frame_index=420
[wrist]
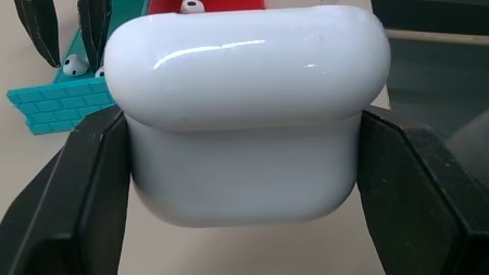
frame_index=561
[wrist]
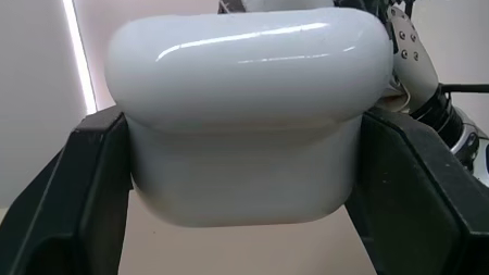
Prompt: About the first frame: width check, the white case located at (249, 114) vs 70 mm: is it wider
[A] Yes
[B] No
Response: B

